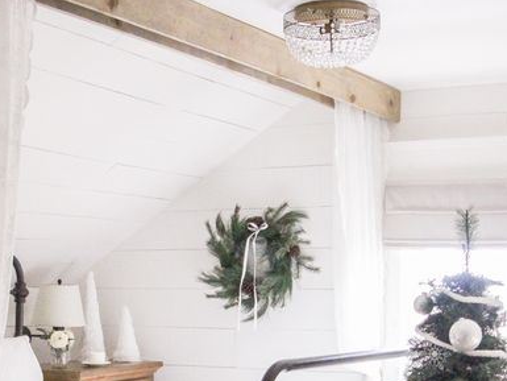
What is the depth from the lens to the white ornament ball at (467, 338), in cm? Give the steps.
Edge pixels: (463, 317), (463, 353)
Real size across the view ≈ 12.6 cm
Apparent size = 353 − 317 = 36 px
Focal length ≈ 1090 px
Depth = focal length × real size / apparent size = 1090 × 12.6 / 36 = 381.5 cm
